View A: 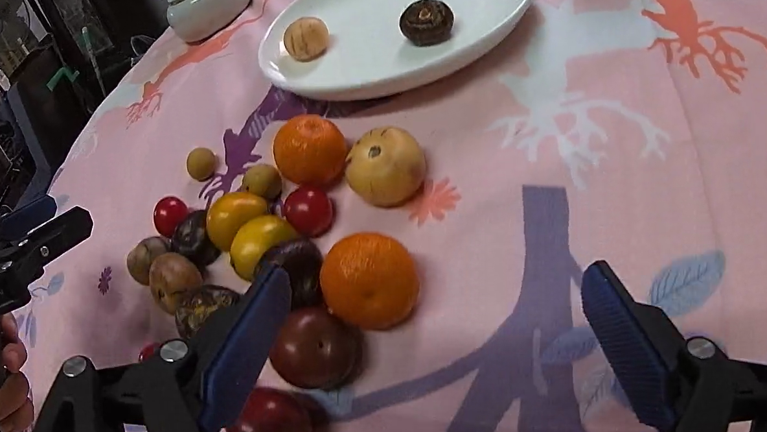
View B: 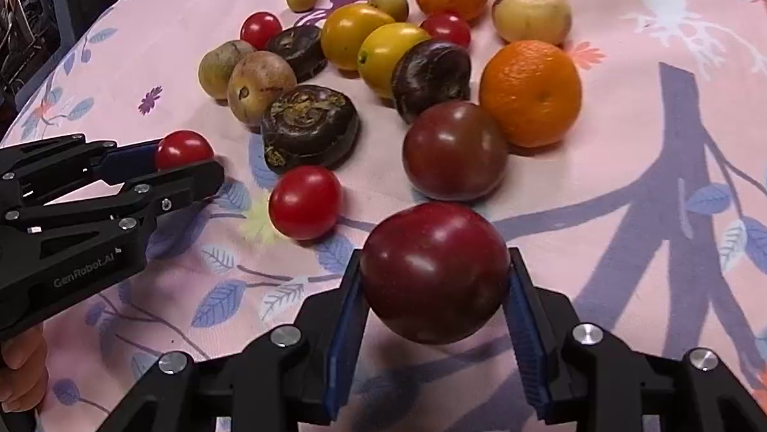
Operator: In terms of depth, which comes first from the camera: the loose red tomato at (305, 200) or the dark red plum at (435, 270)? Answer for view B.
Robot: The dark red plum is closer to the camera.
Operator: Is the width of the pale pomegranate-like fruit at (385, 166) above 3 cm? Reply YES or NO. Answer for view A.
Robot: YES
